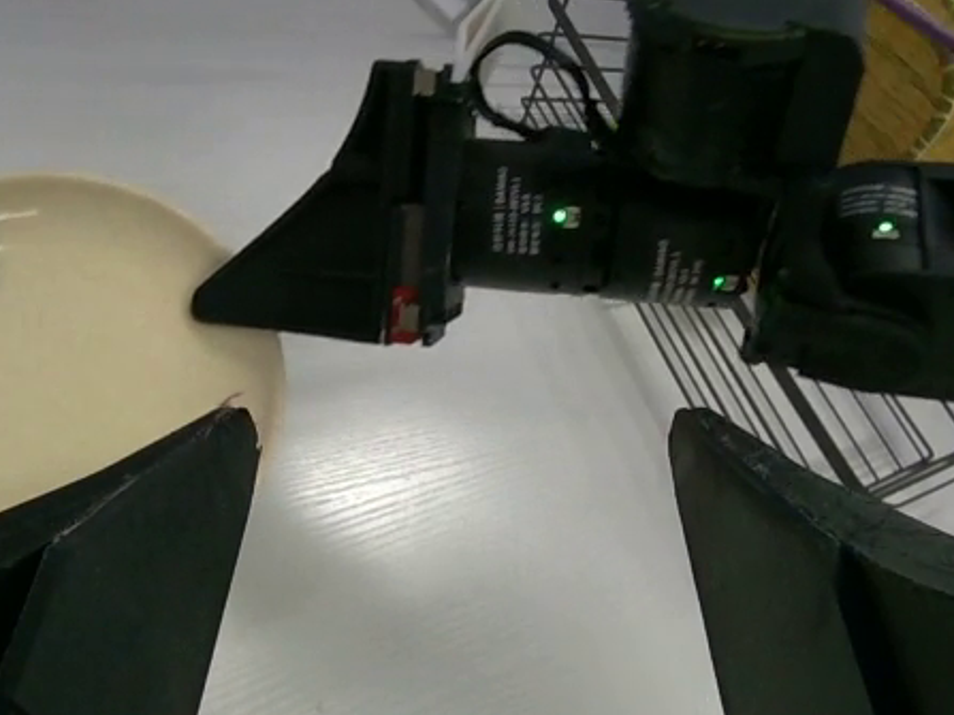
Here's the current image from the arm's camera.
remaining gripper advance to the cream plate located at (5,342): 0.111 metres.
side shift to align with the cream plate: 0.176 metres to the left.
